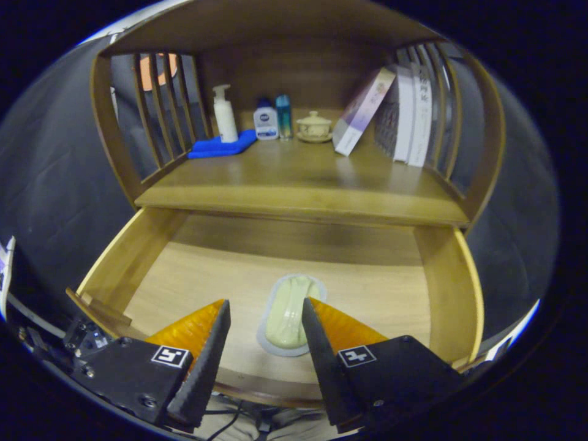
What's the depth of the point at (199, 89) in this frame?
Answer: It's 374mm away.
If I drew a straight line from the small white jar at (313, 128) to the white pump bottle at (224, 113), how long would it be?
Answer: roughly 217mm
I need to know which of the white pump bottle at (224, 113) and the point at (299, 197) is farther from the camera.
Answer: The white pump bottle at (224, 113) lies farther out.
